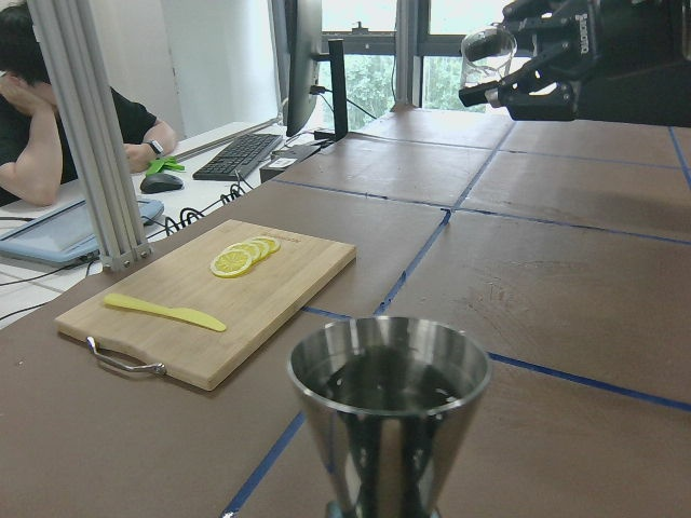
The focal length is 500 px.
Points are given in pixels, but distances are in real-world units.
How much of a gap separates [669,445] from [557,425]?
0.302 feet

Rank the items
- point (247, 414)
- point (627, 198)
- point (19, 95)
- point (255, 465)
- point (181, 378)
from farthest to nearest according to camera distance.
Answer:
point (19, 95), point (627, 198), point (181, 378), point (247, 414), point (255, 465)

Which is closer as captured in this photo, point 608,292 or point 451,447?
point 451,447

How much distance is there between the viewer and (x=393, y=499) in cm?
15.5

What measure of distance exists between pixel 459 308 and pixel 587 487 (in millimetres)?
264

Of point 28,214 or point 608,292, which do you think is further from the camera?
point 28,214

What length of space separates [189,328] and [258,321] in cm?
7.7

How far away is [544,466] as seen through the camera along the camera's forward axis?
418 mm

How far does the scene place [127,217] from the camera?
27.83 inches

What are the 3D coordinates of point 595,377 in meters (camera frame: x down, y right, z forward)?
(0.118, 0.254, 0.512)

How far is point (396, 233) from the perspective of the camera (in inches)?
32.34

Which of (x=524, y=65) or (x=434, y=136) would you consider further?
(x=434, y=136)

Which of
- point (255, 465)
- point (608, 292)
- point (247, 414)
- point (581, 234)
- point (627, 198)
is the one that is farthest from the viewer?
point (627, 198)

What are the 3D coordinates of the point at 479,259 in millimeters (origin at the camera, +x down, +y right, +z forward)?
(-3, 197, 738)

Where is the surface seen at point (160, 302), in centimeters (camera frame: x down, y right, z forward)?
(5.0, -22.7, 61.3)

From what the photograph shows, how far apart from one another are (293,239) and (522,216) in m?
0.40

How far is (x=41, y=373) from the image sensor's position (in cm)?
53.1

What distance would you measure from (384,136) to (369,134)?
0.05 m

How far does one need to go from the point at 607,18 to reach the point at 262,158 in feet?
3.82

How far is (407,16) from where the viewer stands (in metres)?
1.53

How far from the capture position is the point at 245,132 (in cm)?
182.0

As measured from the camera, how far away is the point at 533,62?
44.0 cm

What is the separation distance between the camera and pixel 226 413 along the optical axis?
0.48m
